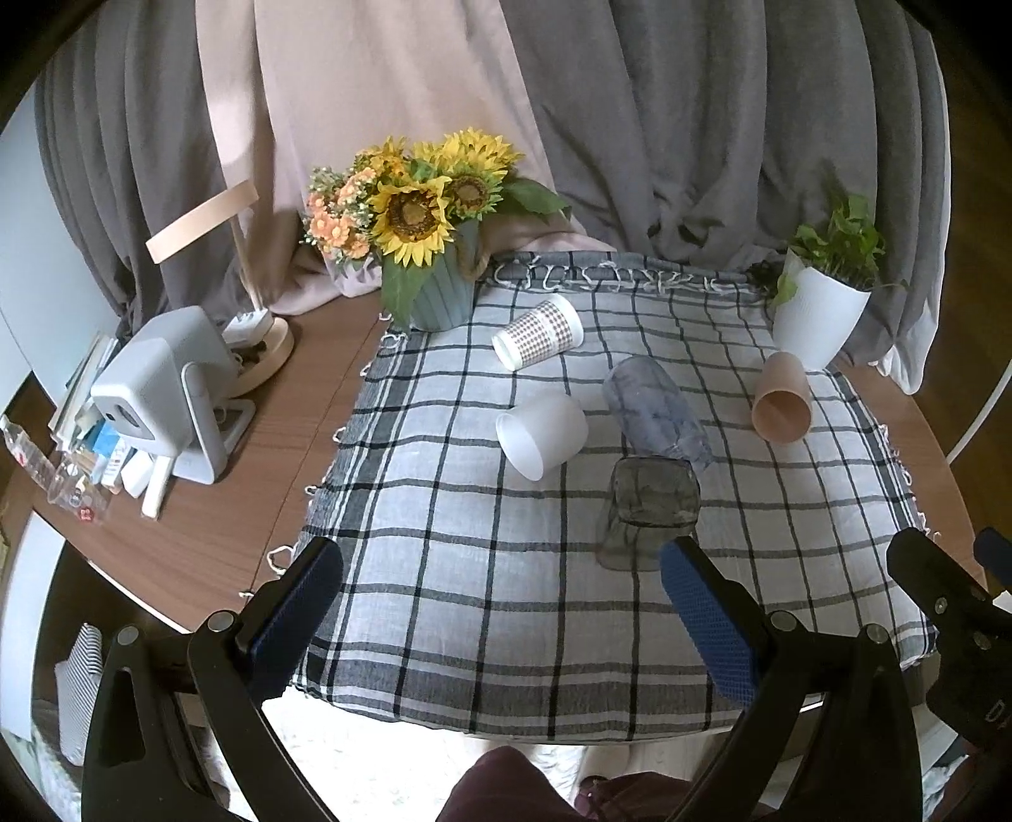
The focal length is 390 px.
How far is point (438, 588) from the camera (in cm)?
30.1
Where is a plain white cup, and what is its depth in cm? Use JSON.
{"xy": [543, 432], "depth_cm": 32.5}
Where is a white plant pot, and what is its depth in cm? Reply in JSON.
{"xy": [816, 320], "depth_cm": 38.1}
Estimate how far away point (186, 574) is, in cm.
31.0
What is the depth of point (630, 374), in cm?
35.4
